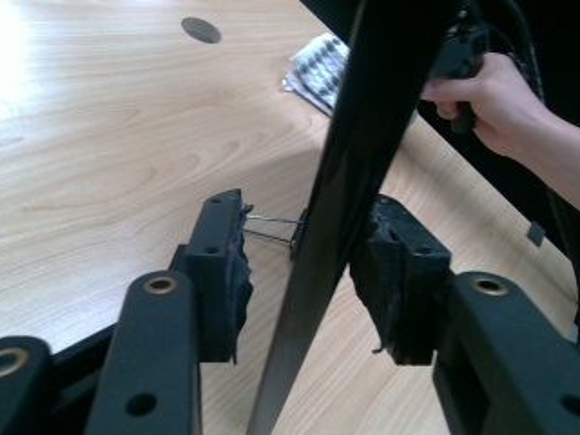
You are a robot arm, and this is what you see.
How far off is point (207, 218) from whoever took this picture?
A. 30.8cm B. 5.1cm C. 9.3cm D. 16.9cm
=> C
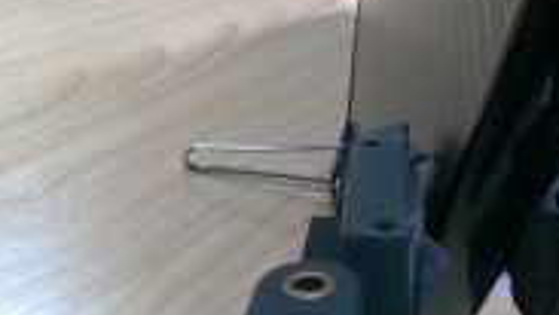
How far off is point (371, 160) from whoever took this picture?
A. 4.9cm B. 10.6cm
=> B
